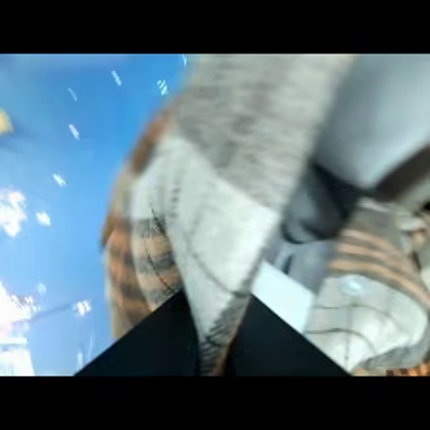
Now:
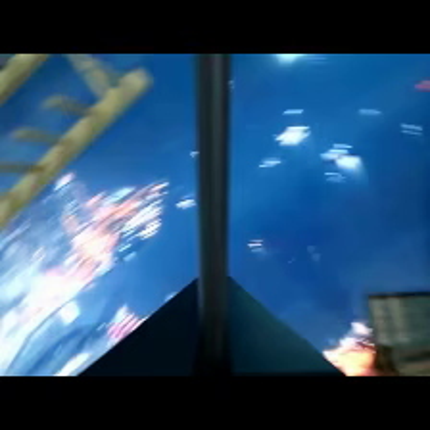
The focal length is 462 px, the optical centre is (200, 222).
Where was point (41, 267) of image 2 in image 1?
out of view
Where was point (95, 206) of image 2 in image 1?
out of view
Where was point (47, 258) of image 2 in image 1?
out of view
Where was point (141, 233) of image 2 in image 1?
out of view
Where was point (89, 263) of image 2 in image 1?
out of view
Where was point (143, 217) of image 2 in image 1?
out of view
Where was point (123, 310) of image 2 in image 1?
out of view
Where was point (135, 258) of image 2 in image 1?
out of view
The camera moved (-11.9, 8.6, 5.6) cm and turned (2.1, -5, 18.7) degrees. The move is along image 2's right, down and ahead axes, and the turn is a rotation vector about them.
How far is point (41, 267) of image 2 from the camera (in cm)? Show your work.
Same point in image 1: out of view, so can't triangulate
Estimated depth: about 47.1 cm
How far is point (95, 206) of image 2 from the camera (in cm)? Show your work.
Same point in image 1: out of view, so can't triangulate
Estimated depth: about 45.1 cm
